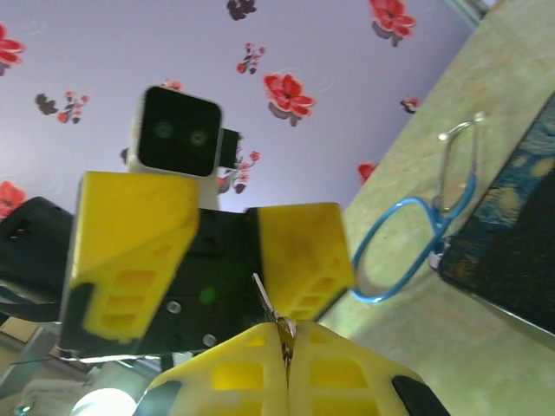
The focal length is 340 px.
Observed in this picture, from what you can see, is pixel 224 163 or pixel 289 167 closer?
pixel 224 163

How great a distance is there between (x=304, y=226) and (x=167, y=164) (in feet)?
0.277

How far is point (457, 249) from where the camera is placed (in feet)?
0.815

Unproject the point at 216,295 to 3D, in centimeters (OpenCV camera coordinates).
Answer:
(-3.0, 4.1, 15.9)

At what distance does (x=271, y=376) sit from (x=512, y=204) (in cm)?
23.4

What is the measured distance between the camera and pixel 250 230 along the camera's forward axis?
170mm

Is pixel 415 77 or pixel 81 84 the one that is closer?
pixel 81 84

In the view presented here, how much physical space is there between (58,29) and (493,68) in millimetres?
763

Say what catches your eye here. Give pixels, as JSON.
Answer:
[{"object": "key", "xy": [267, 302]}]

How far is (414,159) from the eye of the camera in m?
0.563

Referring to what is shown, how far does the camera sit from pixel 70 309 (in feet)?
0.308

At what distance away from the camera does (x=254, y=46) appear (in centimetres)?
67.7

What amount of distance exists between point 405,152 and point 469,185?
23.0 centimetres

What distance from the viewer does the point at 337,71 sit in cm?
70.9

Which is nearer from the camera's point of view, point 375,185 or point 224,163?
point 224,163

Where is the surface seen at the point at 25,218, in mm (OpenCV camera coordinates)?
(-149, 6, 196)

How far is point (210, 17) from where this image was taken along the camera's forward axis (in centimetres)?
65.7

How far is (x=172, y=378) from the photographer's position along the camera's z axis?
65mm
